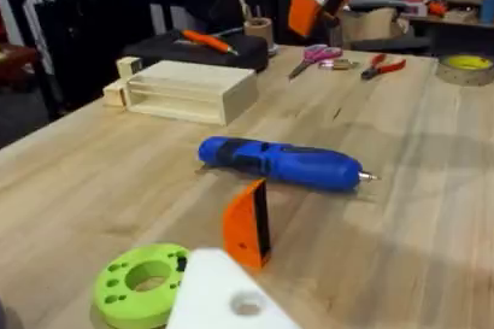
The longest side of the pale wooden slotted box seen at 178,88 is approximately 21.0 cm.
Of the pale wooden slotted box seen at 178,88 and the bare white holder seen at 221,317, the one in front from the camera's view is the bare white holder.
